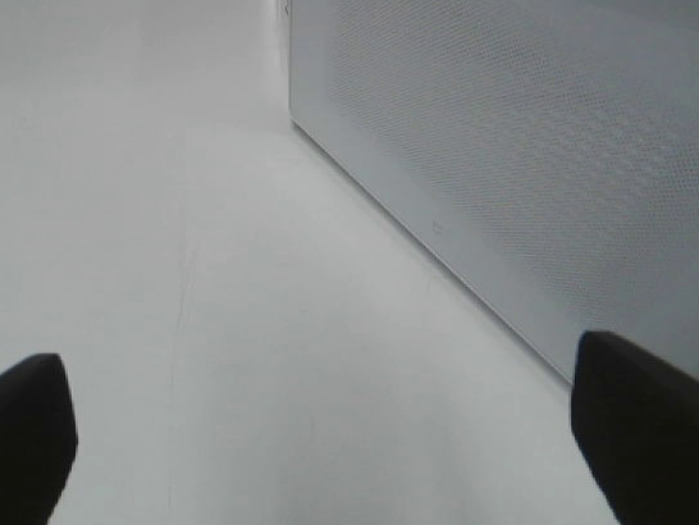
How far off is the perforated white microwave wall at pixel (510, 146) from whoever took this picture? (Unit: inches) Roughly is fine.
13 inches

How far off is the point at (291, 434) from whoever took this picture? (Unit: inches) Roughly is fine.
15 inches

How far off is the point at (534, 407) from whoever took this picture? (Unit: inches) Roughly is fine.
16 inches

